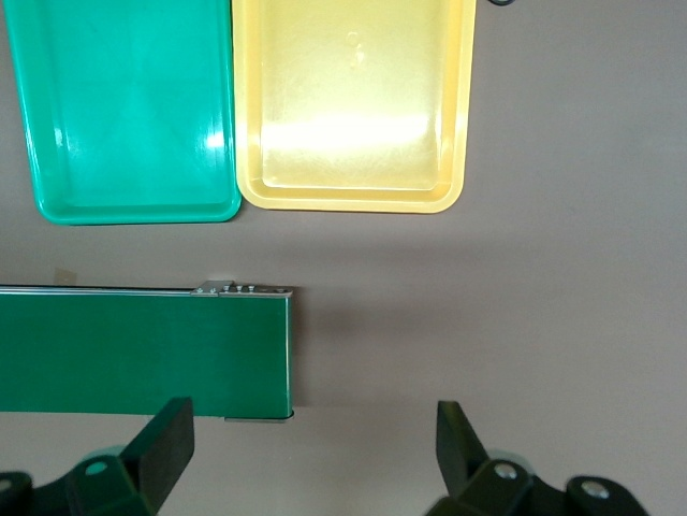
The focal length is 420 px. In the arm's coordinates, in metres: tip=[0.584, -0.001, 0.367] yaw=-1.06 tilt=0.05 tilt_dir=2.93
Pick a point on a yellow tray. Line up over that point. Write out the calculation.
Yellow tray: pixel (351, 86)
Going straight down, the gripper lands at: (343, 263)
Error right in the image ≈ 0.012 m
Error up in the image ≈ 0.212 m
Image right, in the arm's axes = (cos(yaw), sin(yaw)) = (cos(-1.06), sin(-1.06)) = (0.489, -0.872)
Image up, in the arm's axes = (-sin(yaw), cos(yaw)) = (0.872, 0.489)
Move = error right × image right + error up × image up = 0.012 × (0.489, -0.872) + 0.212 × (0.872, 0.489) = (0.191, 0.093) m
Goal = tip + move = (0.584, -0.001) + (0.191, 0.093) = (0.775, 0.092) m
Distance to move = √(0.191² + 0.093²) = 0.212 m
Lined up before moving (within 0.02 m)? 0.212 ≥ 0.02, so no
